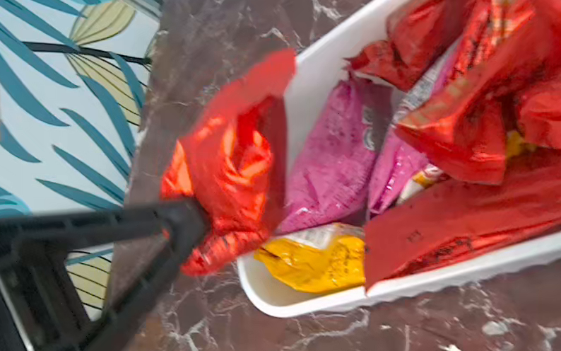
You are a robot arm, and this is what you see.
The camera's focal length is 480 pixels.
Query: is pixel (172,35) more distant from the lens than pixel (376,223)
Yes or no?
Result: yes
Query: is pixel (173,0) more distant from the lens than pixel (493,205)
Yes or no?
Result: yes
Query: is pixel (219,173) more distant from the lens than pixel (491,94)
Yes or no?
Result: no
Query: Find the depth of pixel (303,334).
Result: ~0.347m
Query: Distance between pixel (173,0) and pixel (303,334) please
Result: ~0.505m
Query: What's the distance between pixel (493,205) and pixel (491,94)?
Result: ~0.053m
